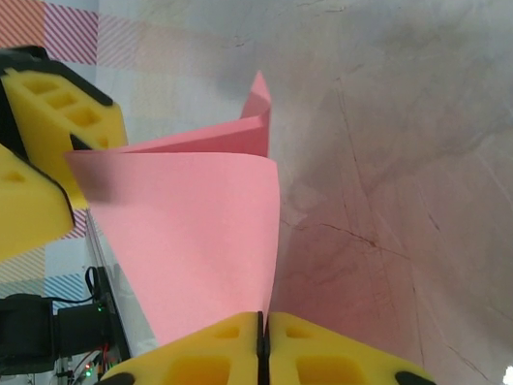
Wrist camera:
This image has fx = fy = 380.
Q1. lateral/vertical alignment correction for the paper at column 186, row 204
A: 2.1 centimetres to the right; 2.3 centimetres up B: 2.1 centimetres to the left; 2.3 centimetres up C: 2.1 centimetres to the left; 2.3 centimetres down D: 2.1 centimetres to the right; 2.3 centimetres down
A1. B

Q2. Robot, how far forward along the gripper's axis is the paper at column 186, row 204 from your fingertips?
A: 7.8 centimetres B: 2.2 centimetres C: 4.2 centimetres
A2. B

